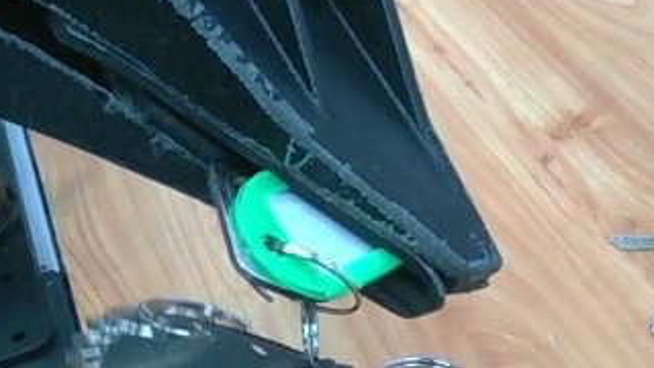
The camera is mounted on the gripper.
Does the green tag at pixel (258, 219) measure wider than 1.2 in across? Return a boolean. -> false
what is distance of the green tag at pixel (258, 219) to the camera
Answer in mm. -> 132 mm, roughly.
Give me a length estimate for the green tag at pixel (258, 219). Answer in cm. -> 2.4 cm or so.
